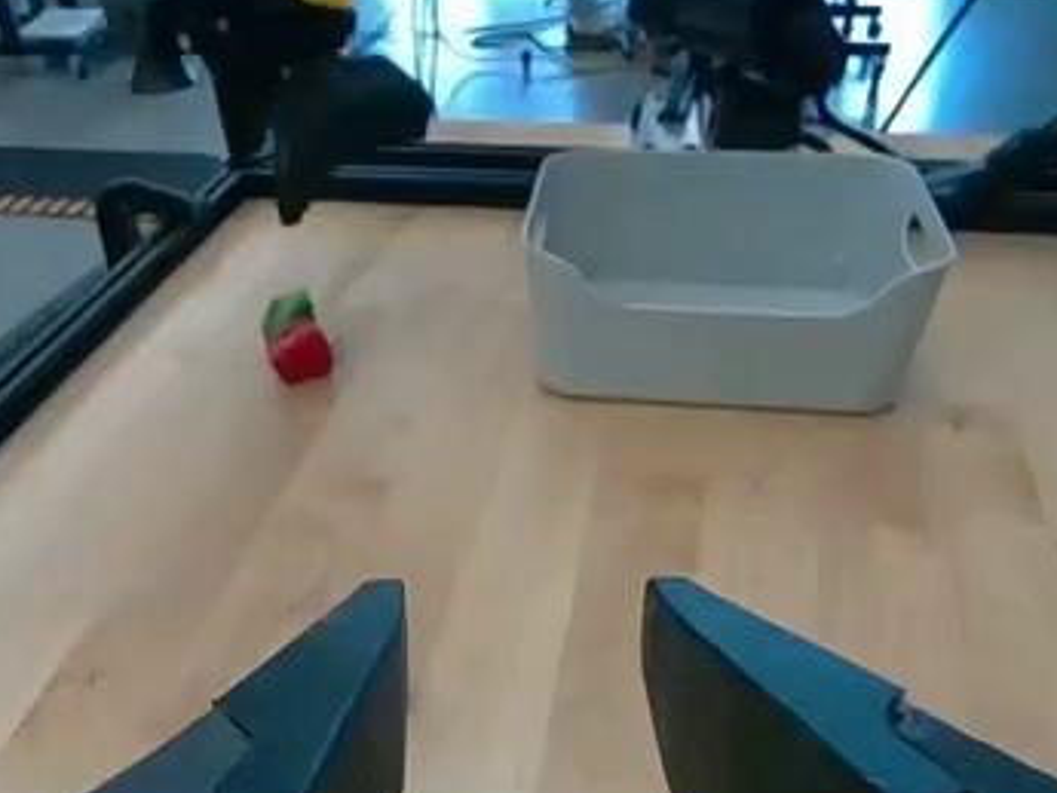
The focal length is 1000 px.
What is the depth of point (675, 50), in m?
0.642
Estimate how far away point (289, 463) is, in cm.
47.3
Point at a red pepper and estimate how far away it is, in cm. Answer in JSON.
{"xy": [298, 350], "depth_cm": 52.2}
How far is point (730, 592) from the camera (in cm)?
38.9
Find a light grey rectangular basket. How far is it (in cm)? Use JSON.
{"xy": [736, 270], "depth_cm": 55.9}
